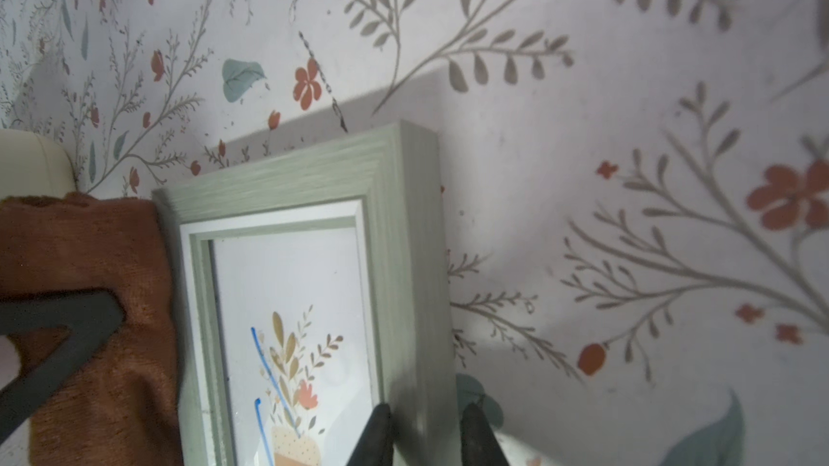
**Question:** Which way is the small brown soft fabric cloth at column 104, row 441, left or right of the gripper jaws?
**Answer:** I'd say left.

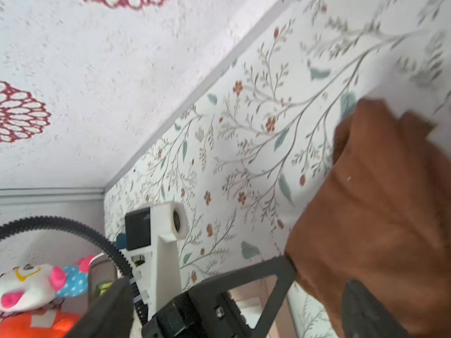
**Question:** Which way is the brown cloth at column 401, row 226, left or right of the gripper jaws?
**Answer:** I'd say right.

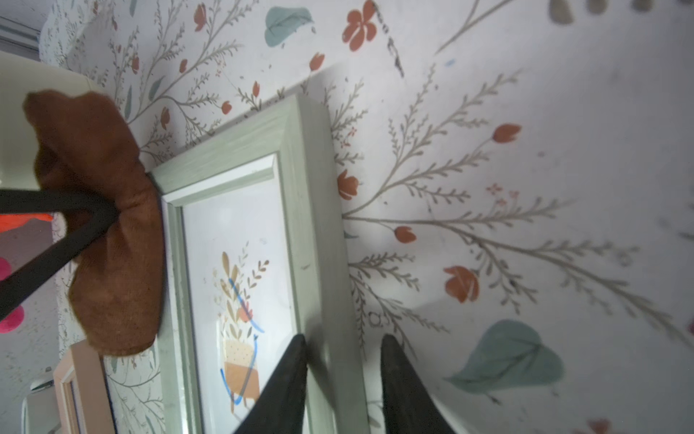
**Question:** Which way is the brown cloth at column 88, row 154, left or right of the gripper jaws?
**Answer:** I'd say left.

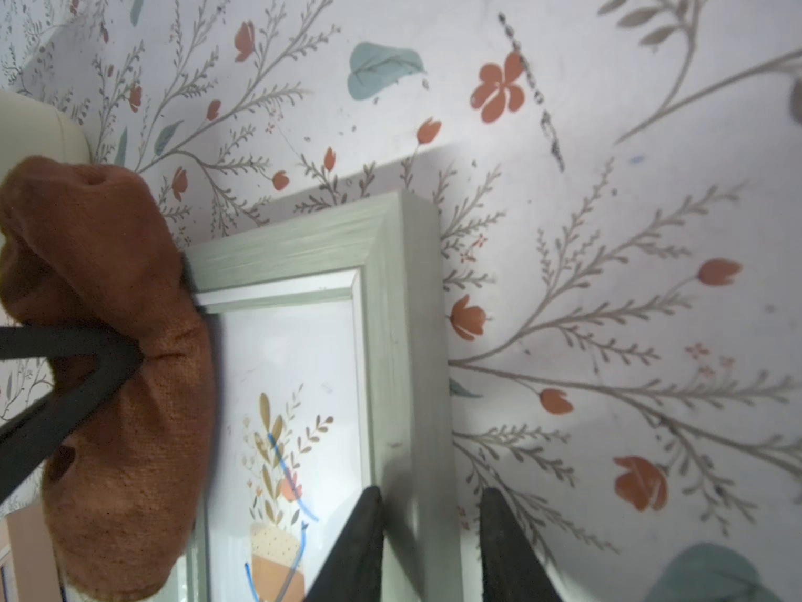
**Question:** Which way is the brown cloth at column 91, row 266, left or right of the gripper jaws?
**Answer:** I'd say left.

